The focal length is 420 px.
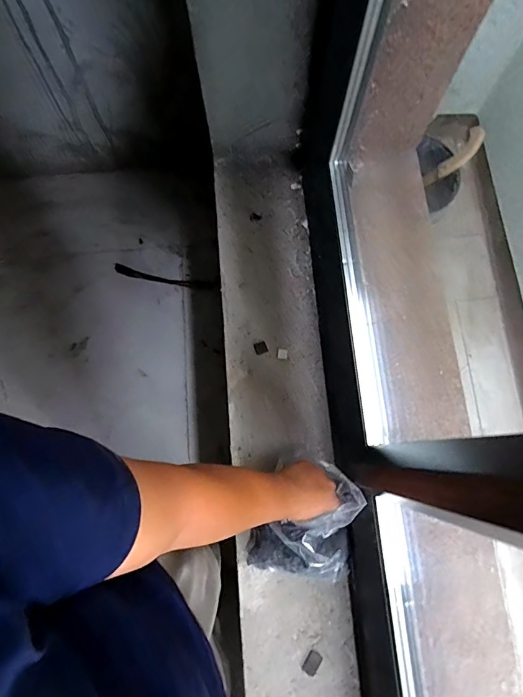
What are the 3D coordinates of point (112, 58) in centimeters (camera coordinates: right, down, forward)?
(-43.2, -84.3, 120.9)

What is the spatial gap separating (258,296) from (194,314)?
68.4cm

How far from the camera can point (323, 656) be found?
0.68 m

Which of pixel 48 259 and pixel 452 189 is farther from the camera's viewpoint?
pixel 48 259

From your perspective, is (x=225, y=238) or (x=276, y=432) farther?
(x=225, y=238)

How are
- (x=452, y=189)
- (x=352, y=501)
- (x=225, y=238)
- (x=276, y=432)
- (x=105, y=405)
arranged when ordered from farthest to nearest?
(x=105, y=405)
(x=452, y=189)
(x=225, y=238)
(x=276, y=432)
(x=352, y=501)

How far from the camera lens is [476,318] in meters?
1.62

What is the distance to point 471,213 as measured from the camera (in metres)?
1.71

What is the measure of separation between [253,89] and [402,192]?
36.1 cm

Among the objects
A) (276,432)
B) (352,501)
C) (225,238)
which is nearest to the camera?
(352,501)

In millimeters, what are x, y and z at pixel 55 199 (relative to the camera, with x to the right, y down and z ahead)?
(-779, -563, 1577)

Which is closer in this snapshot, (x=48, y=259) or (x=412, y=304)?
(x=412, y=304)

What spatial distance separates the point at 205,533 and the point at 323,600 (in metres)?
0.39

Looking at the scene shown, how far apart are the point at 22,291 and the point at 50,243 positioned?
0.673ft

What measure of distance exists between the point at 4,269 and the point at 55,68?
690 millimetres

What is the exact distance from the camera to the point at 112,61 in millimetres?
1217

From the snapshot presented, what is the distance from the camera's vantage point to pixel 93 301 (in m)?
1.49

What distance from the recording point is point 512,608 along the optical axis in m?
1.39

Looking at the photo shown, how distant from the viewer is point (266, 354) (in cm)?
79.9

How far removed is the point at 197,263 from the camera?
5.103 feet

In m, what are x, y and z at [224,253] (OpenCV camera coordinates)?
(-0.074, -0.192, 0.838)

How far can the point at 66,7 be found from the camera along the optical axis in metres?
1.06

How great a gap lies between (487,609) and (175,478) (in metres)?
0.65
